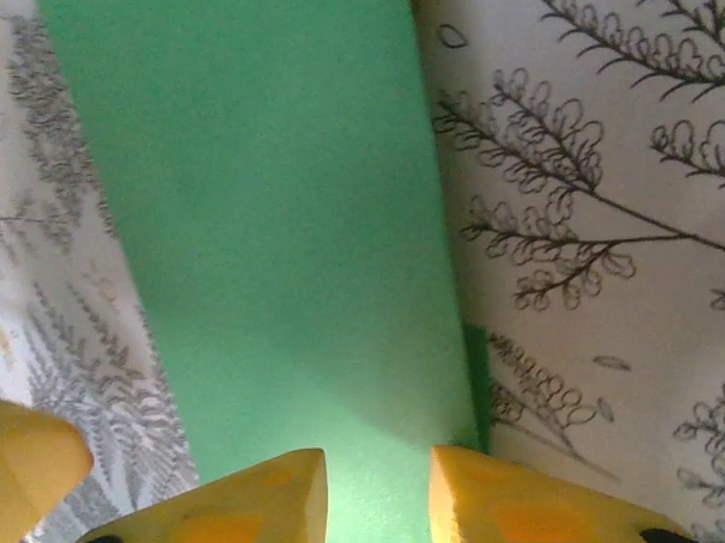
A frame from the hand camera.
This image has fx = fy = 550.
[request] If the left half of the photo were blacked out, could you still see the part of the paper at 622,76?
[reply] yes
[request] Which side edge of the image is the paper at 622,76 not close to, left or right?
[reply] left
